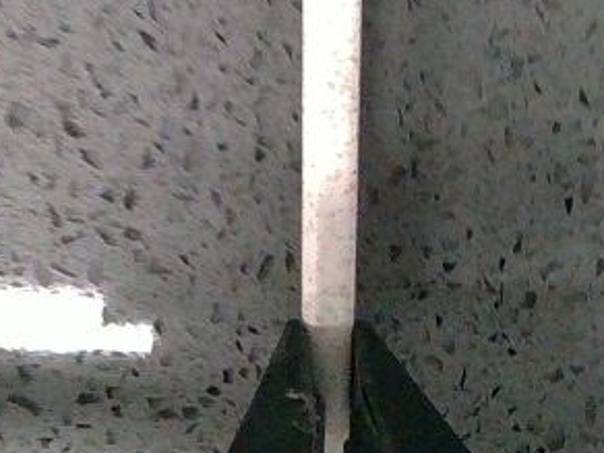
Input: depth from camera for the spot at (201, 36)
No need to be exact. Tell me briefly.
Output: I'd estimate 10 cm.
Input: Camera-to-spot at (427, 23) range? No need to be exact. Tell me briefly.
Output: Depth: 10 cm.
Input: Estimate how far from the lens the spot at (437, 75) is. No need to be exact. Tell me briefly.
Output: Roughly 11 cm from the viewpoint.
Input: Distance of the spot at (220, 11) from camera < 7 cm? Yes or no?
Output: No.
